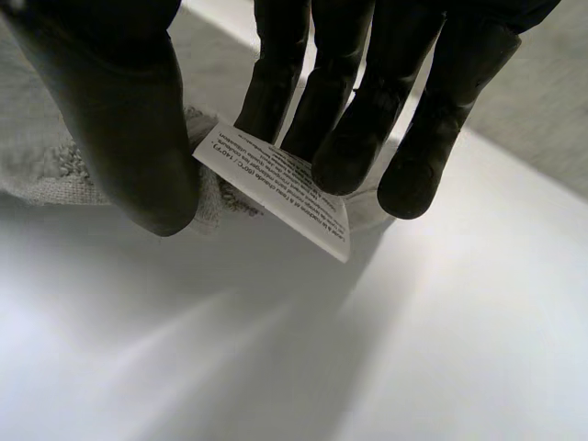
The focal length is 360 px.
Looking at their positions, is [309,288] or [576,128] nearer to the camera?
[309,288]

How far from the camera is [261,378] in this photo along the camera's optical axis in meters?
0.185

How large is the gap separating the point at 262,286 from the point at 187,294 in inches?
1.75

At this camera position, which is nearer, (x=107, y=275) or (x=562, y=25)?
(x=107, y=275)

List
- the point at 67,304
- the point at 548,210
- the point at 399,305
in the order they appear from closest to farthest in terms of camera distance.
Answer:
the point at 67,304 → the point at 399,305 → the point at 548,210

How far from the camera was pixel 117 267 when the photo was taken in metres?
0.196

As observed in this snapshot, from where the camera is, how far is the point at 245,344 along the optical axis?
0.193 metres

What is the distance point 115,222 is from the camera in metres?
0.212

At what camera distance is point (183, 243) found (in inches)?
8.65

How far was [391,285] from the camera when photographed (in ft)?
0.845

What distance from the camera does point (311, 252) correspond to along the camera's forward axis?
251 mm

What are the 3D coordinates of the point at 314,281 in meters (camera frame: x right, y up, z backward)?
(0.016, -0.042, -0.236)

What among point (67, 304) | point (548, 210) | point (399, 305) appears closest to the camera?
point (67, 304)

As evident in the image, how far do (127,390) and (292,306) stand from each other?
0.318 feet

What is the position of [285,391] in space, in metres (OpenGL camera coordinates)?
(-0.003, -0.090, -0.185)

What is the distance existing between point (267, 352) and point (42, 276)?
122mm

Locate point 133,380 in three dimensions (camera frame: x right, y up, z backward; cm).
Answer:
(-7.3, -7.6, -16.7)

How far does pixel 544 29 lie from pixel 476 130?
15.7cm

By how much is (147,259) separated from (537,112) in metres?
0.588

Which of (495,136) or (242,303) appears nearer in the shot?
(242,303)

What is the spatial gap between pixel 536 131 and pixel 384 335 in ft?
1.614

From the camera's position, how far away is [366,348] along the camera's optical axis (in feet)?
0.714

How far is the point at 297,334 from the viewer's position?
20.8cm
